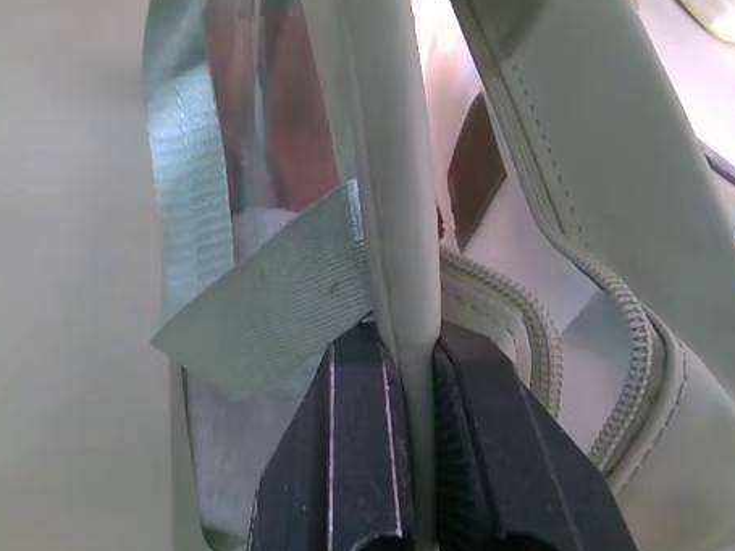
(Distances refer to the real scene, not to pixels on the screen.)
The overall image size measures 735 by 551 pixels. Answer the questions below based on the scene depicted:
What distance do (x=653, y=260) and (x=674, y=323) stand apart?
0.01 meters

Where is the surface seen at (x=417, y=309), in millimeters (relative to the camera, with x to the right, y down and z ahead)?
(7, 5, 85)

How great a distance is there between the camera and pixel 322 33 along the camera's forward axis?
0.11m

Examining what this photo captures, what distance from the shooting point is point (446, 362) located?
8.0 centimetres

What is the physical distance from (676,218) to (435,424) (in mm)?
64

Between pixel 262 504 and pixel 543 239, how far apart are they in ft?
0.26

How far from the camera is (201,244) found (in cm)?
17.4

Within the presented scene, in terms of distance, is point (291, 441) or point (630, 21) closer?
point (291, 441)

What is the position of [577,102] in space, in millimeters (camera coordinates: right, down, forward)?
(42, -34, 130)

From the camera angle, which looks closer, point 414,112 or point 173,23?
point 414,112

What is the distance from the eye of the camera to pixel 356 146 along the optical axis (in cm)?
9.4

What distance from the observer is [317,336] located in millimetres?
106

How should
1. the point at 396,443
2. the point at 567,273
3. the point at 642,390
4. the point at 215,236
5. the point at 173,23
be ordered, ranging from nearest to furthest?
the point at 396,443
the point at 642,390
the point at 567,273
the point at 215,236
the point at 173,23

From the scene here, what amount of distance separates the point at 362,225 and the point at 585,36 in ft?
0.25

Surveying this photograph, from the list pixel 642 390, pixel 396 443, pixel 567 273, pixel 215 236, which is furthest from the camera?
pixel 215 236

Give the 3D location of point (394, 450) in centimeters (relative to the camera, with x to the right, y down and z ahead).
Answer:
(0.3, 1.8, 6.5)

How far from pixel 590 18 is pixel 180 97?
12.2 centimetres

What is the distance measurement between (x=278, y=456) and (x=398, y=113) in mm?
51

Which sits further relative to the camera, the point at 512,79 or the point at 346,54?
the point at 512,79

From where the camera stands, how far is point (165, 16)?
213 millimetres

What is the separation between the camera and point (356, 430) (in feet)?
0.22

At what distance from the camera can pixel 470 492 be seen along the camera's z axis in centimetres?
6.3

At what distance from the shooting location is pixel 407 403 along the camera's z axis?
81 mm
